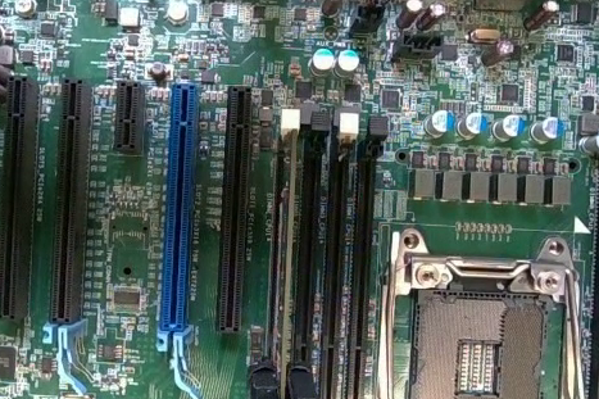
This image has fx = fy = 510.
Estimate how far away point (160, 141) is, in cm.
19.3
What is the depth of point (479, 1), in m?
0.191
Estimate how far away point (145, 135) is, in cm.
19.3
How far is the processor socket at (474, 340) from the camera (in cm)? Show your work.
True size ≈ 7.7 cm
Edge pixels: (379, 325), (581, 357)
Apparent size = √((581 − 379)² + (357 − 325)²) = 205 px
Distance = focal length × true size ÷ apparent size = 510 × 7.7 ÷ 205 = 19.2 cm
